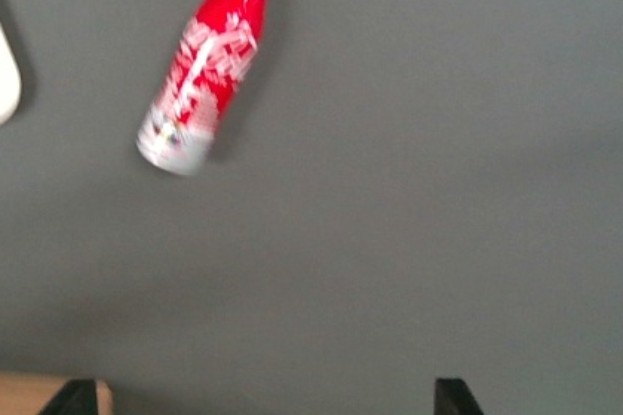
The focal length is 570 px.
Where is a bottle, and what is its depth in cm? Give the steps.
Pixel: (215, 55)
Edge pixels: (185, 32), (249, 63)
Size in pixels = √((249 - 185)² + (63 - 32)²) = 71 px
True size ≈ 5.0 cm
Depth = focal length · true size / size in pixels = 570 · 5.0 / 71 = 40.1 cm
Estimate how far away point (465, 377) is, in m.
0.572
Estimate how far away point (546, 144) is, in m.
0.495
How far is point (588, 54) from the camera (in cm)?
47.1
